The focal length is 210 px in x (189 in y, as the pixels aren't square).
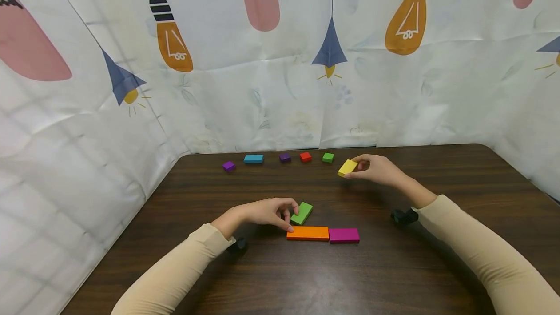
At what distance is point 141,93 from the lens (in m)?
0.569

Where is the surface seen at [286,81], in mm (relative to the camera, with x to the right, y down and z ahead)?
(17, -232, 565)

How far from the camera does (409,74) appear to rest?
0.519m

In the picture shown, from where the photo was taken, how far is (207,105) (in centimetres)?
61.1

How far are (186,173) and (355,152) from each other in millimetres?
557

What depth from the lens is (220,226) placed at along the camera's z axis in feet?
1.228

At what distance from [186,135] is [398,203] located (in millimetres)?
673

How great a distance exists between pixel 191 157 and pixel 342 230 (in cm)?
57.9

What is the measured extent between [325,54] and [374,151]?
1.230 ft

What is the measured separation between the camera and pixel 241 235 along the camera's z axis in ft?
1.494

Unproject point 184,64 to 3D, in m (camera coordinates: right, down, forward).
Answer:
(-0.245, -0.263, 0.535)

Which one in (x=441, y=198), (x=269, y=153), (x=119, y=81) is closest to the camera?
(x=441, y=198)

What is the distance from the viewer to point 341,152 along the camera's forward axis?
0.686 meters

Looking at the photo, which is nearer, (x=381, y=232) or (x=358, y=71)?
(x=381, y=232)

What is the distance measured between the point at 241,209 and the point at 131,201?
0.322 m

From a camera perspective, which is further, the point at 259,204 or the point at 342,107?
the point at 342,107

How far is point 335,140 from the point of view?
0.688 metres

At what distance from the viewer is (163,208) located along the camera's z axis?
56.5cm

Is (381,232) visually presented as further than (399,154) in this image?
No

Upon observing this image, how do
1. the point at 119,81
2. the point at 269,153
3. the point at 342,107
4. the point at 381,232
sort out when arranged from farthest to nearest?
the point at 269,153 > the point at 342,107 > the point at 119,81 > the point at 381,232

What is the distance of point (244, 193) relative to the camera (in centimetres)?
58.3

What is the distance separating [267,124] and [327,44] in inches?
11.65

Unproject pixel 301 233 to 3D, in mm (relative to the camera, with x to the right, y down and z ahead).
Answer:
(47, 182, 442)
